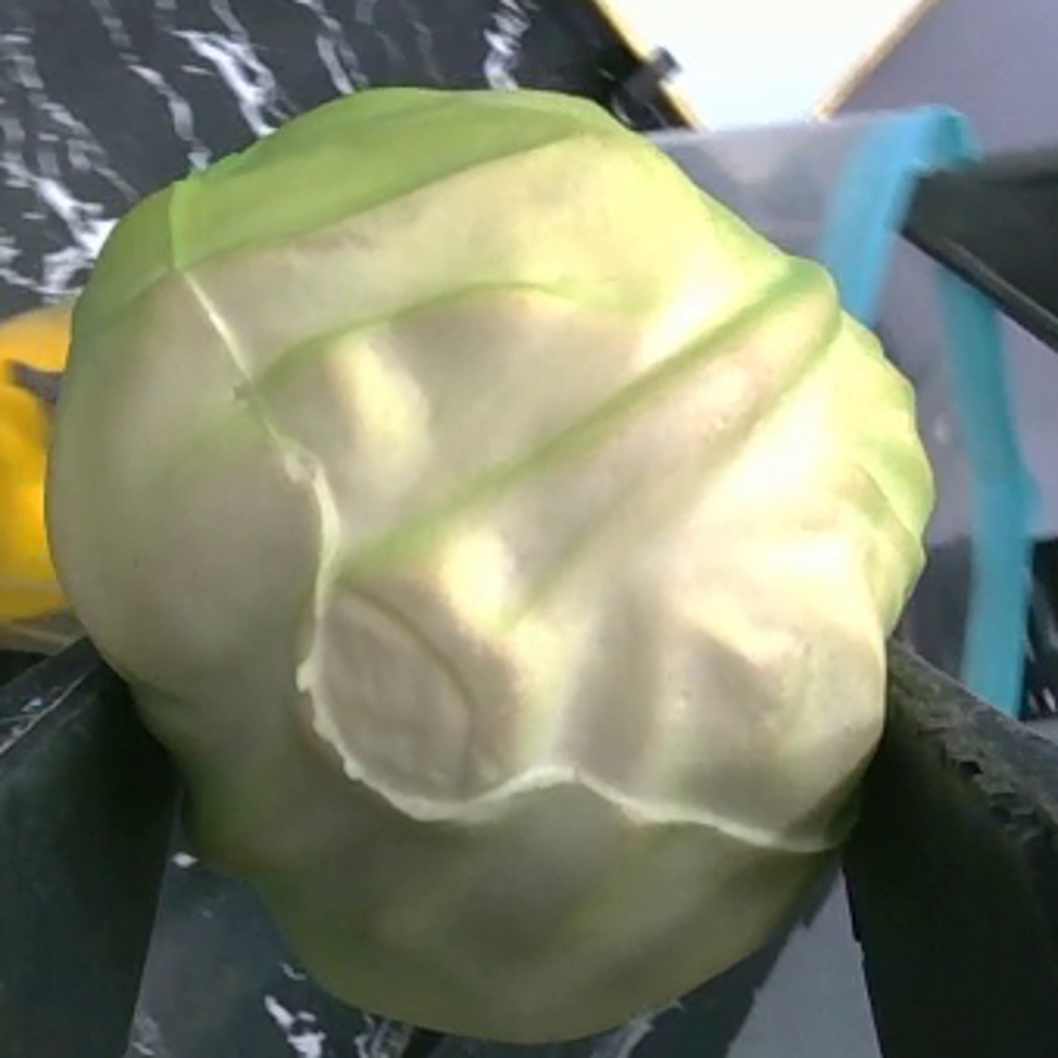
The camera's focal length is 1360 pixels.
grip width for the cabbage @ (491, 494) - 2.7 in
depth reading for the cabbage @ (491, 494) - 3.9 in
